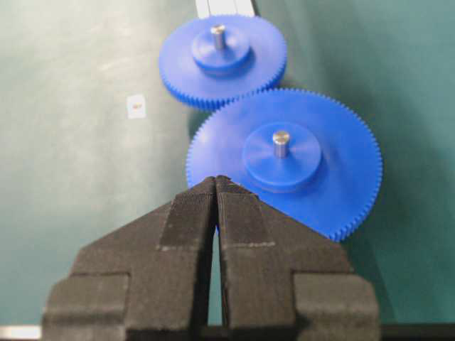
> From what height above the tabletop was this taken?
Approximately 0.356 meters.
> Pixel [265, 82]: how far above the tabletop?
Approximately 0.053 meters.
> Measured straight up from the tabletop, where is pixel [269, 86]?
Approximately 0.050 meters.
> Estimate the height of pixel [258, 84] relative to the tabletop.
Approximately 0.053 meters.
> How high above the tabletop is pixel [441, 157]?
Approximately 0.000 meters.
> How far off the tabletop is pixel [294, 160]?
Approximately 0.063 meters.
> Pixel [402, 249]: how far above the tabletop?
Approximately 0.000 meters.
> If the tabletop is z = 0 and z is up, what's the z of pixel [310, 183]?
Approximately 0.053 meters.
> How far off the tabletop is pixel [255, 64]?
Approximately 0.054 meters.
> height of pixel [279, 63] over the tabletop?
Approximately 0.053 meters.
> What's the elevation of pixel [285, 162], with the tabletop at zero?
Approximately 0.063 meters.
